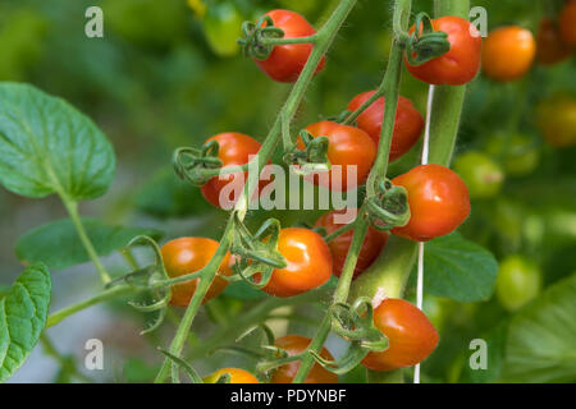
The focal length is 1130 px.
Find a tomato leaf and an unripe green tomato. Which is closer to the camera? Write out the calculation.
Tomato leaf: pixel (69, 244), depth ≈ 54.3 cm
Unripe green tomato: pixel (517, 281), depth ≈ 62.0 cm
Compare the depths: 54.3 < 62.0
Answer: tomato leaf
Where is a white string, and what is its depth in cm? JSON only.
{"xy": [421, 244], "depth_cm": 41.0}
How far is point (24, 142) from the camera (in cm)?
51.7
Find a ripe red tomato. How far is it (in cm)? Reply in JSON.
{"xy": [433, 202], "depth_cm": 38.2}
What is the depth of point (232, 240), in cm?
37.2
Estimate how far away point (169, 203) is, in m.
0.64
